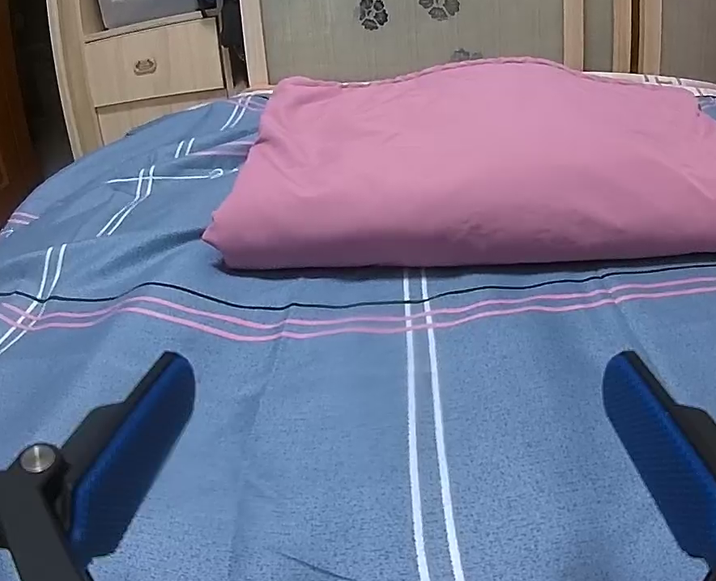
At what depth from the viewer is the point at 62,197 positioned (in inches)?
22.86

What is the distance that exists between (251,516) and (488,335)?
0.590 feet

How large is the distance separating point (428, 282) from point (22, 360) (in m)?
0.301

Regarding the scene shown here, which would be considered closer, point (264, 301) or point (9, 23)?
point (264, 301)

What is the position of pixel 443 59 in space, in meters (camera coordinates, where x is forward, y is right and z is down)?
(1.073, 0.199, -0.542)

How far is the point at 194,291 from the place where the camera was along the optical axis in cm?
35.2

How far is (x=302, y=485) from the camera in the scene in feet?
0.717

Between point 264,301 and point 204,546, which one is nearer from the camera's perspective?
point 204,546

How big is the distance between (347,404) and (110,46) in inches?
52.83

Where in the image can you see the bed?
(315, 427)

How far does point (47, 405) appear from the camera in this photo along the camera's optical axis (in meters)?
0.240

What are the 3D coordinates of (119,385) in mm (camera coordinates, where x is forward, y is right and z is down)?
(255, -134, 57)

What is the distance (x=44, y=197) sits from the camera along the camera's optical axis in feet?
1.994

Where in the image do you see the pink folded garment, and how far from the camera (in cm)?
(501, 168), 35.3 cm

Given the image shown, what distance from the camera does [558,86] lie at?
1.478ft

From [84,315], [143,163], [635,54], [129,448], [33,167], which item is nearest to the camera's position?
[129,448]

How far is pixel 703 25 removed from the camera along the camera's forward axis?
92.7 centimetres

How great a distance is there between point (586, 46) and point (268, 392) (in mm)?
1174

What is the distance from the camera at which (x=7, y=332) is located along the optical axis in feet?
1.018
